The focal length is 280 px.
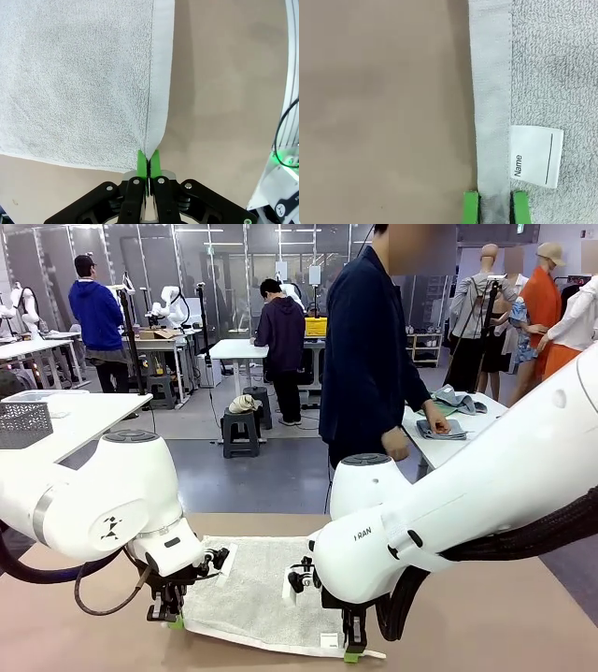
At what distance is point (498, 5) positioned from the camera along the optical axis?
0.120 m

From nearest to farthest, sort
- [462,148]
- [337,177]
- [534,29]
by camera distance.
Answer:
[534,29], [462,148], [337,177]

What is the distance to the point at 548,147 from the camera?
0.132 metres

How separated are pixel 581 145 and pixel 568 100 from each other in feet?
0.083

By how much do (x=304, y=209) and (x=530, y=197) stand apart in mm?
166

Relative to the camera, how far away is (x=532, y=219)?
0.139 metres

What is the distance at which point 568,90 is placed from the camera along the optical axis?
4.86 inches

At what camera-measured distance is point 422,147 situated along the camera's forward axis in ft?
0.490

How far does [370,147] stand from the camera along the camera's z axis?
0.156 metres

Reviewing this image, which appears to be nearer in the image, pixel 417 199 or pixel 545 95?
pixel 545 95

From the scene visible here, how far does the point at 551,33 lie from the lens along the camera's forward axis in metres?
0.118

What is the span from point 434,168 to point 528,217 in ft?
0.196

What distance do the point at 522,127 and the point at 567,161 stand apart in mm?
31

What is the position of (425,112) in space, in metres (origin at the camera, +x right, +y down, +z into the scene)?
(-0.011, 0.000, 0.142)

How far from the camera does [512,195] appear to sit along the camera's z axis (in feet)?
0.455

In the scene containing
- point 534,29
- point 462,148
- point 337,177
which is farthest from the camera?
point 337,177

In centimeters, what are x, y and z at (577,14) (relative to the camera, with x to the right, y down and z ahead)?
(5.7, -4.6, 11.3)

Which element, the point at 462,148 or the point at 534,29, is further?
the point at 462,148

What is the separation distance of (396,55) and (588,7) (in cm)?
9.4

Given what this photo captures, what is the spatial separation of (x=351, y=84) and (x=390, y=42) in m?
0.032

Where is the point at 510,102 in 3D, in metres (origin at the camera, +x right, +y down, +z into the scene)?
(0.029, -0.005, 0.130)

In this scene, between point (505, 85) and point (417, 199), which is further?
point (417, 199)

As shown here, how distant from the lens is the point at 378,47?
13.7 cm
